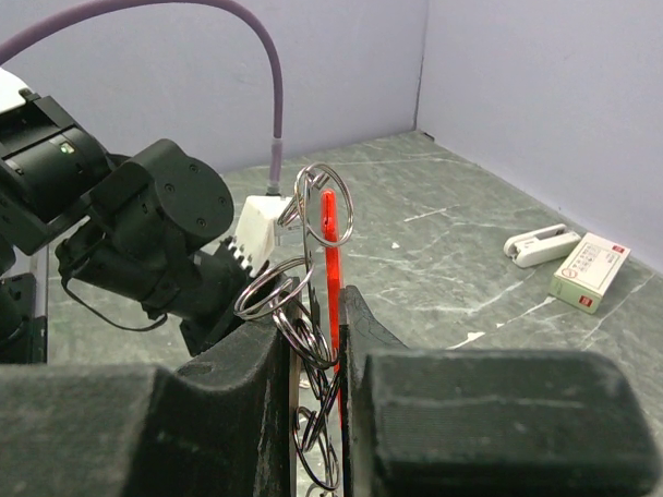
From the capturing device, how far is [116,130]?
0.68 m

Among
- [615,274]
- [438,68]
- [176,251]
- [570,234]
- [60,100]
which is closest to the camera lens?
[176,251]

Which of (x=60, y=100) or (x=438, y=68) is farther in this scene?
(x=438, y=68)

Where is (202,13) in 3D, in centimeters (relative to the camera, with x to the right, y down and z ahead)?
(-19.6, -35.7, 64.4)

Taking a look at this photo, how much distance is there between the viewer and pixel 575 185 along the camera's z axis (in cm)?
65.1

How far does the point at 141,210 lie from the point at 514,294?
43.6 centimetres

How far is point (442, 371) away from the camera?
34 mm

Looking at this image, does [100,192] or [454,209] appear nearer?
[100,192]

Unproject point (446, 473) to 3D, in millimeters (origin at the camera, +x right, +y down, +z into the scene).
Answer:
(8, 15, 29)

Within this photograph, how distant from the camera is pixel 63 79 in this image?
0.61 metres

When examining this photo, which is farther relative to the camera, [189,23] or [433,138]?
[433,138]

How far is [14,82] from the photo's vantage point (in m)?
0.28

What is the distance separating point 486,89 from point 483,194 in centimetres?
19.4

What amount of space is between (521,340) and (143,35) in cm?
65.8

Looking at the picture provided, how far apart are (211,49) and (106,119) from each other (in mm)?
196

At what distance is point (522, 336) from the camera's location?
0.47 metres

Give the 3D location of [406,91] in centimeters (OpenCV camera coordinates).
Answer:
(15.9, -33.4, 89.7)

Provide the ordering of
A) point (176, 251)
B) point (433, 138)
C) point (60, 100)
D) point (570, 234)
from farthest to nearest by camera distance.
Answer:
1. point (433, 138)
2. point (60, 100)
3. point (570, 234)
4. point (176, 251)

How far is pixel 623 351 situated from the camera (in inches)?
17.78

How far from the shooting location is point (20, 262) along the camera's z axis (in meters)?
0.58

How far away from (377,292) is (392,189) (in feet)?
0.85

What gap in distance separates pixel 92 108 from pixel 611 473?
2.500 ft

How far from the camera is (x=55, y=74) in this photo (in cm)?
60.3
